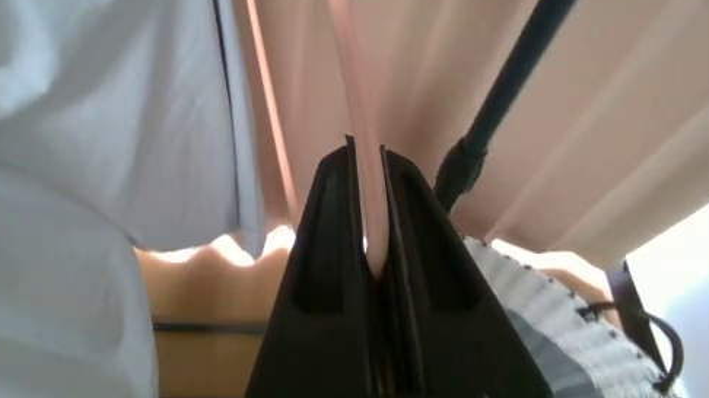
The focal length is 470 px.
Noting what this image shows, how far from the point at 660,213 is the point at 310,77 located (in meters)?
0.789

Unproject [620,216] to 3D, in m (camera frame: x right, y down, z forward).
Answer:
(0.556, 0.036, 1.011)

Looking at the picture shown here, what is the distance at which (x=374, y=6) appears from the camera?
584mm

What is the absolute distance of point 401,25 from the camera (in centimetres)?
61.3

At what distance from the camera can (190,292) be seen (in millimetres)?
1059

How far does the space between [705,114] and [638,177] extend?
0.169 meters

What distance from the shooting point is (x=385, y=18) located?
0.602 meters

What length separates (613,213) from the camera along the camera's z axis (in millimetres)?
1008

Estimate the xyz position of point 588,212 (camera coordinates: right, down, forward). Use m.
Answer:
(0.489, 0.027, 1.011)

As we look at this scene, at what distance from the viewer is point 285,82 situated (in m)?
0.678

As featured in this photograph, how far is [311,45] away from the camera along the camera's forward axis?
0.615 meters

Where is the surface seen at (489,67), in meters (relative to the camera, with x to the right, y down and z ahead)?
(0.195, -0.191, 0.689)

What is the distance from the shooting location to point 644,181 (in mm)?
906

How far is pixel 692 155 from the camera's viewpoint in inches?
32.98
